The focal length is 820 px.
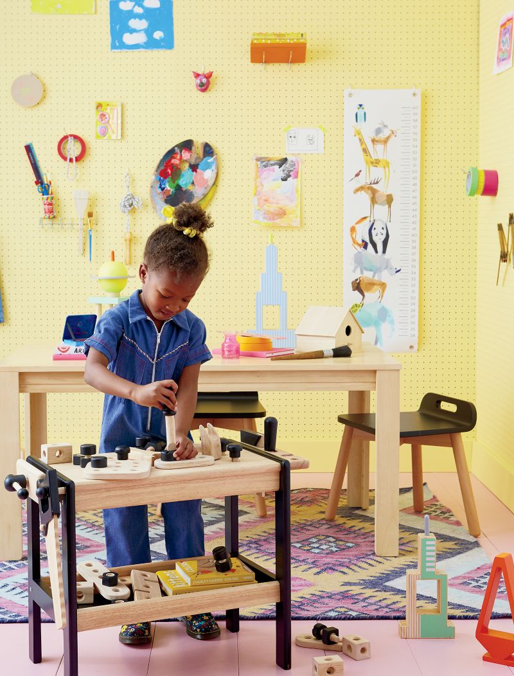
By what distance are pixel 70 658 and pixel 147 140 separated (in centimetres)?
286

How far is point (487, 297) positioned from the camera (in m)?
4.04

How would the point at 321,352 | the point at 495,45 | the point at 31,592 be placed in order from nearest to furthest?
the point at 31,592 → the point at 321,352 → the point at 495,45

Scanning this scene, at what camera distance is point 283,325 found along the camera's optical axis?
12.8 ft

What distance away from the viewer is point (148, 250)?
7.31ft

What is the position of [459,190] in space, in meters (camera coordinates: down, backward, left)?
(-0.75, -4.18, -1.03)

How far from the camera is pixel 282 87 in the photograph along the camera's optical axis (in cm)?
411

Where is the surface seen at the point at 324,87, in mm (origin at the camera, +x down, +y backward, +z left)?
(-1259, -4113, -340)

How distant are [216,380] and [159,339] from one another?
728 mm

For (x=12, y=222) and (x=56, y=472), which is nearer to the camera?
(x=56, y=472)

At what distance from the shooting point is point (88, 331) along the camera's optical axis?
312 centimetres

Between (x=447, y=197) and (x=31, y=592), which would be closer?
(x=31, y=592)

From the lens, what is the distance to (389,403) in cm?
298

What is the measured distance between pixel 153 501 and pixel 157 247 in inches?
27.0

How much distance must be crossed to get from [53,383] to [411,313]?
2.00m

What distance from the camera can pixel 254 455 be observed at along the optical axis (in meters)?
2.13

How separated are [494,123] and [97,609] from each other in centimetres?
298

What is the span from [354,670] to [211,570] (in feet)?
1.50

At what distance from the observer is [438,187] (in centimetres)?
418

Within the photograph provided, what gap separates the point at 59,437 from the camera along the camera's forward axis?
13.9 ft

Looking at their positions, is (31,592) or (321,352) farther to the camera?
(321,352)

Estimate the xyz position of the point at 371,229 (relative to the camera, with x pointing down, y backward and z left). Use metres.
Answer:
(-0.55, -4.18, -0.58)

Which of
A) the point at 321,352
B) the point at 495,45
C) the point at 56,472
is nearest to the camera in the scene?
the point at 56,472
